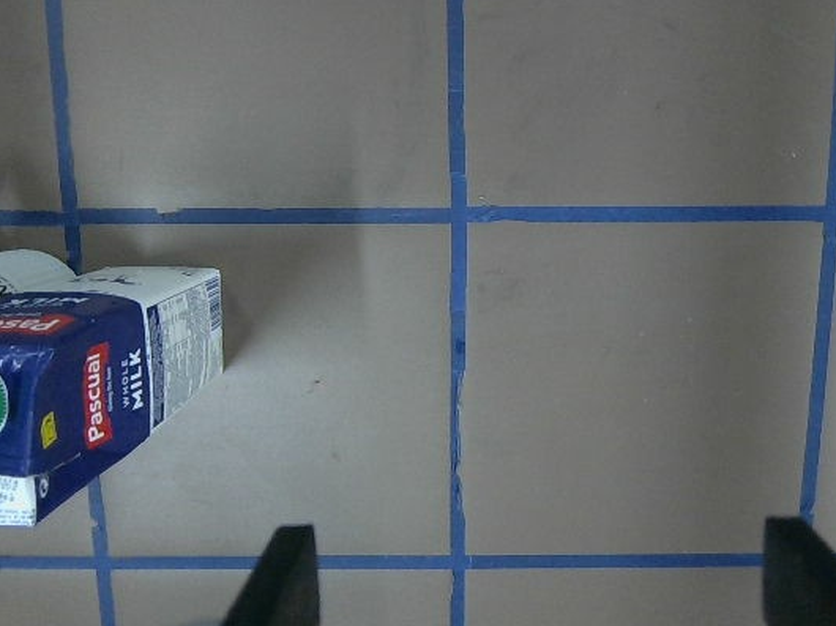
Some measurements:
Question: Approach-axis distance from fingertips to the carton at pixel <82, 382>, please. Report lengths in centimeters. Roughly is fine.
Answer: Approx. 15 cm.

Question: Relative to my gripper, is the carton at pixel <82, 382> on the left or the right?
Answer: Left, that's it.

